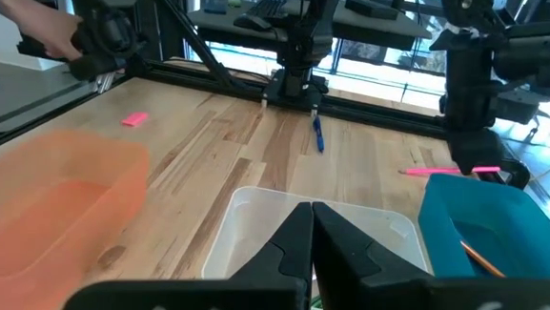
Distance of point [227, 222] relative to the tan pencil at [478, 259] (m)? Number only.
Answer: 0.303
Depth reading at the tan pencil at [478, 259] (m)? Number only.
Answer: 0.358
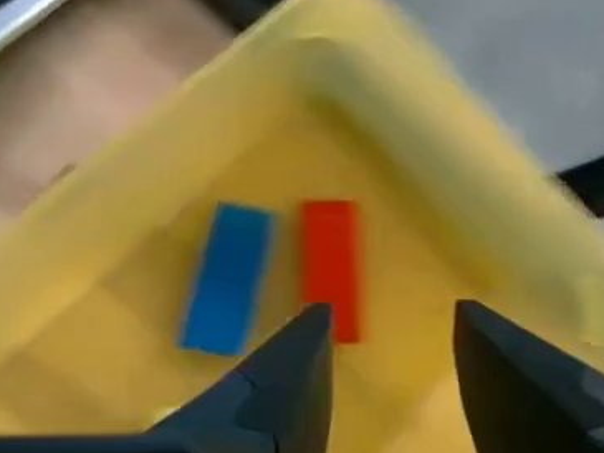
Distance of the blue eraser at [225, 278] relative to the red eraser at [331, 268] (m)? Number only.
Answer: 0.035
Depth reading at point [343, 222] (m)? Number only.
Answer: 0.182
